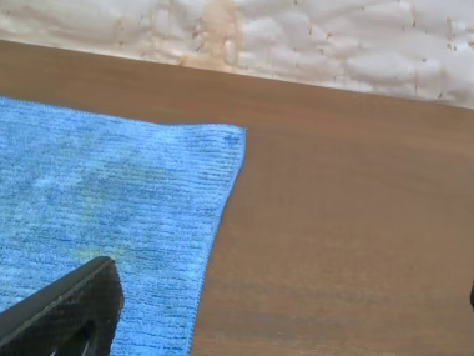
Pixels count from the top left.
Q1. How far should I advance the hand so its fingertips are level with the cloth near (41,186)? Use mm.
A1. About 198 mm

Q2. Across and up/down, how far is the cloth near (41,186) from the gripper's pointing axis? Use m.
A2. Left by 0.22 m / down by 0.12 m

